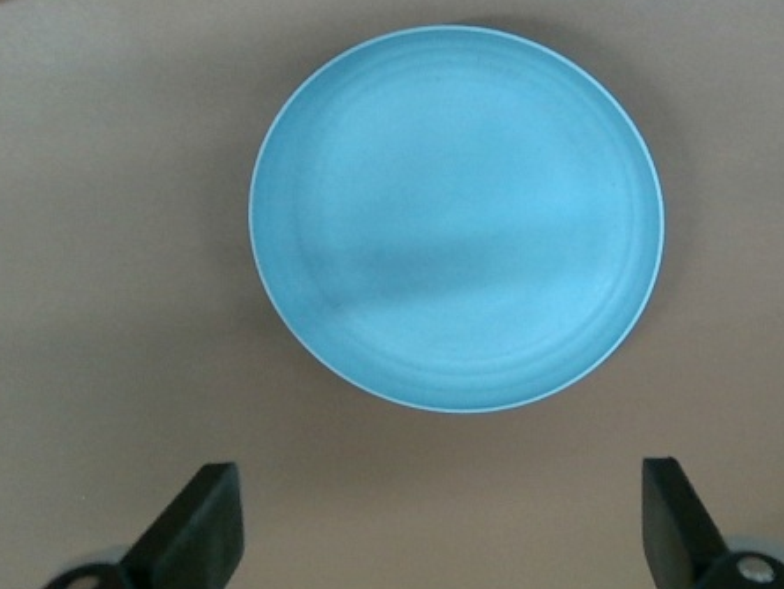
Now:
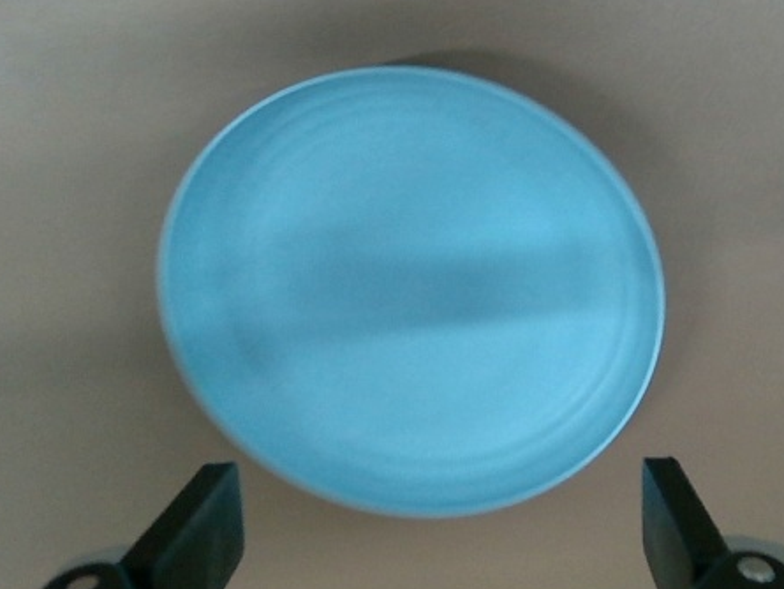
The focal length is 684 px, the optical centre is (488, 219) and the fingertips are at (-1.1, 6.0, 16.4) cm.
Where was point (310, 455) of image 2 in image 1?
[362, 369]
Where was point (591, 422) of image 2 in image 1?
[597, 336]
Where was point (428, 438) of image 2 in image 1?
[461, 353]
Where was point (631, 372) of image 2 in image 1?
[634, 287]
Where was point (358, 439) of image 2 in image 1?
[402, 355]
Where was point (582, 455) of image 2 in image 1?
[588, 364]
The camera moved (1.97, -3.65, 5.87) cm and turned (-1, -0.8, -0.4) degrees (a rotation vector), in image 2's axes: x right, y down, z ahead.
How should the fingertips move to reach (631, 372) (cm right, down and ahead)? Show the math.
Same point in image 1: (634, 287)
Lens distortion: small
Without the rotation = (634, 287) rotated by (1, 0.8, 0.4) degrees = (643, 276)
Parallax in y = 276 - 372 = -96 px
Pixels from centre = 276 - 219 = 57 px
Depth = (focal length * move down - pixels from centre * move ahead) / parallax = (684 * (-3.65) - 57 * 5.87) / (-96) = (-2496.6 - 334.59) / (-96) = -2831.19 / (-96) = 29.5 cm
Right of the camera = (x - centre x) * depth / focal length = (631 - 488) * 29.5 / 684 = 6.2 cm
Down from the camera = (y - centre y) * depth / focal length = (372 - 219) * 29.5 / 684 = 6.6 cm
From the fingertips = (right, down, depth) - fingertips = (6.2, 6.6, 29.5) - (-1.1, 6.0, 16.4) = (7.3, 0.6, 13.1) cm
Would closing now pinch that exact spot? no
